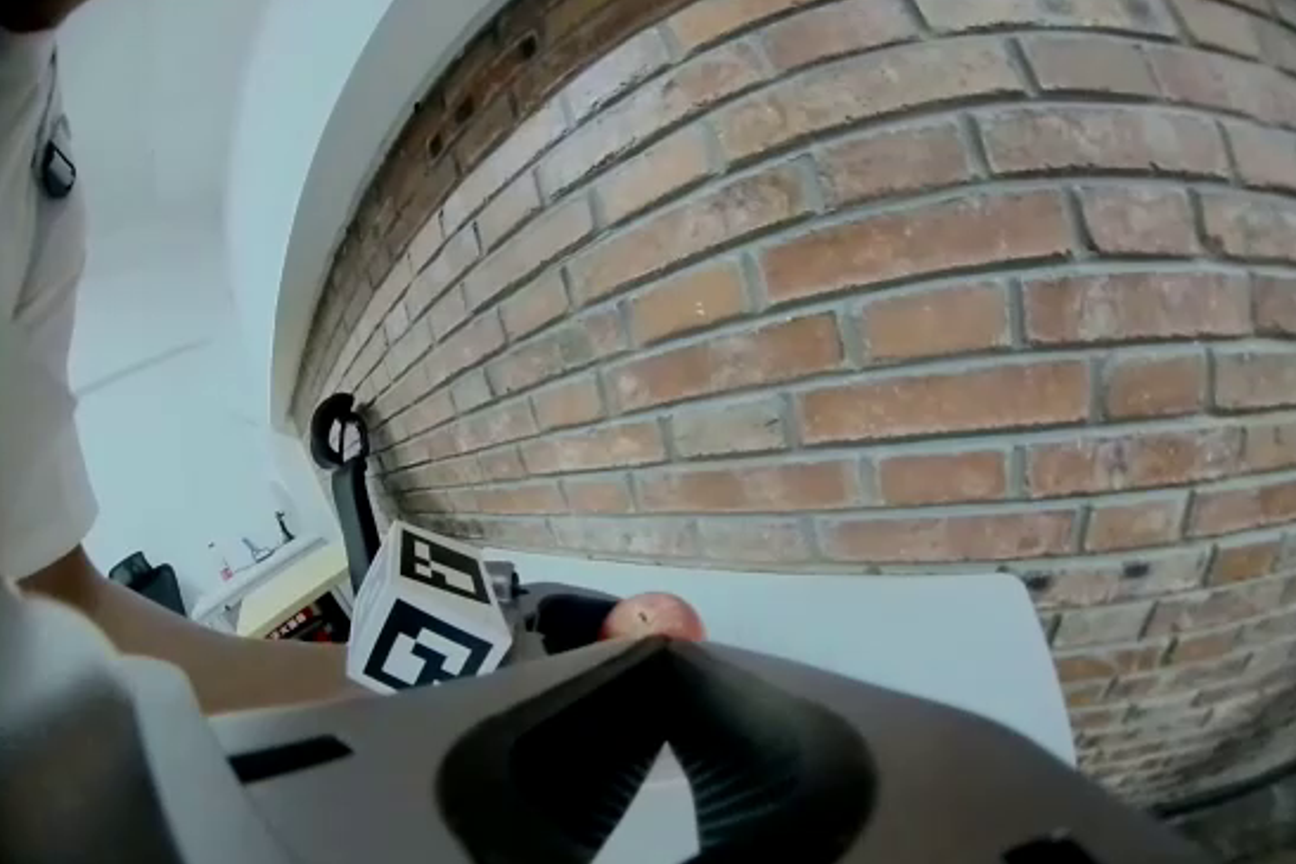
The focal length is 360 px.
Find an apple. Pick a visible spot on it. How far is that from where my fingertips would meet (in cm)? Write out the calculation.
Where the fingertips would meet: pixel (663, 638), depth ≈ 10.7 cm
Apple: pixel (655, 616), depth ≈ 23.7 cm
Forward = object depth - fingertip depth = 23.7 - 10.7 = 13.0 cm
Right of the fingertips ≈ -1.4 cm
Down from the fingertips ≈ 4.9 cm
Total distance = sqrt(forward^2 + right^2 + down^2) = sqrt(13.0^2 + (-1.4)^2 + 4.9^2) = 14.0 cm
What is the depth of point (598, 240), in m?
0.293
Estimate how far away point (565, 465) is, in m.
0.433
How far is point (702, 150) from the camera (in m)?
0.224
